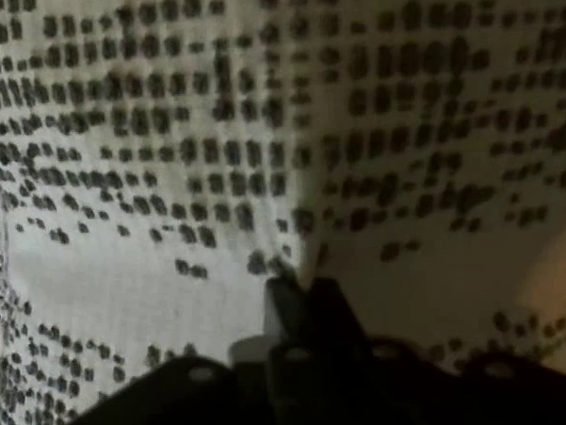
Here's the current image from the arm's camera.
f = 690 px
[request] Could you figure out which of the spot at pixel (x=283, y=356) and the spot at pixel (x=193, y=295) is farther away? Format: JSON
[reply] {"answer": "spot at pixel (x=193, y=295)"}
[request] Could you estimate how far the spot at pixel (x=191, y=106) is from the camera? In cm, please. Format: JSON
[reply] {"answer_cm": 17.9}
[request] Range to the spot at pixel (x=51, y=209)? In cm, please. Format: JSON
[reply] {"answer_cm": 21.2}
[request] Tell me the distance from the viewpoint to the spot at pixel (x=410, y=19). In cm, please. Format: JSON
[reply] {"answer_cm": 17.2}
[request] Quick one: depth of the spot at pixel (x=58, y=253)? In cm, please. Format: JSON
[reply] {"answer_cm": 21.6}
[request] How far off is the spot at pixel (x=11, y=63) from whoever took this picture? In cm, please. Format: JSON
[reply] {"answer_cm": 19.4}
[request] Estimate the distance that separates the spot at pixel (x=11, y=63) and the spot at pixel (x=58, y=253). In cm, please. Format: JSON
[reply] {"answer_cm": 6.1}
